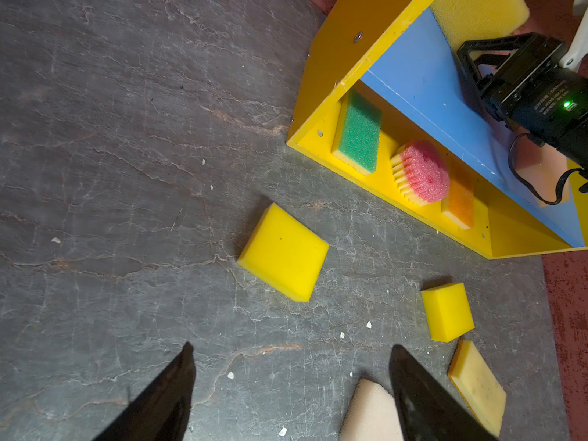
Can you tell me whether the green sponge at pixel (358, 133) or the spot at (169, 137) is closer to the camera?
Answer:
The spot at (169, 137).
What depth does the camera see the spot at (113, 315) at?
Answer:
Approximately 21.0 cm.
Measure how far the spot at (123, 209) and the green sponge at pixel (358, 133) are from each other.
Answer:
Approximately 31.4 cm.
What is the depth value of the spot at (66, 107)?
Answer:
Approximately 22.8 cm.
